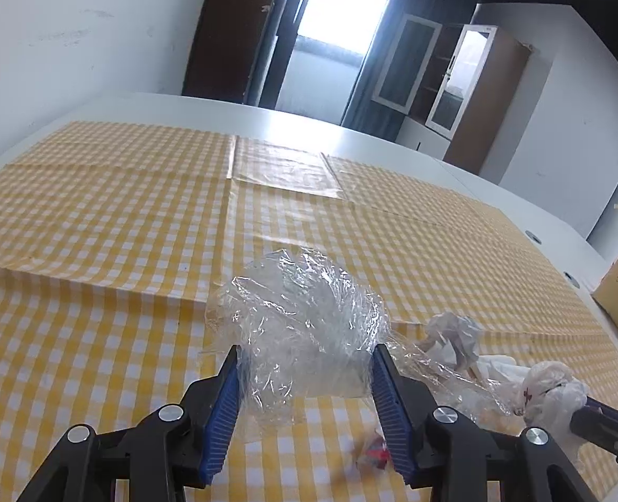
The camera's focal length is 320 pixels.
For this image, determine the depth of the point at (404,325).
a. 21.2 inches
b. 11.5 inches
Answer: b
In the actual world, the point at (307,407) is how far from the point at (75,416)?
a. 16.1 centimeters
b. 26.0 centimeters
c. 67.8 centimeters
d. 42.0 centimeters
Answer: a
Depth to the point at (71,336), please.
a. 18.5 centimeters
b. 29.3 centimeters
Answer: a
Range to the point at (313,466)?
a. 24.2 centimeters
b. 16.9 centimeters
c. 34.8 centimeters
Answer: b
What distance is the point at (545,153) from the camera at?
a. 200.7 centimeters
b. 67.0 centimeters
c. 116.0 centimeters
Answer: a
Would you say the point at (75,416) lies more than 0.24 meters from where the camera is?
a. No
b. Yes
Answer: a
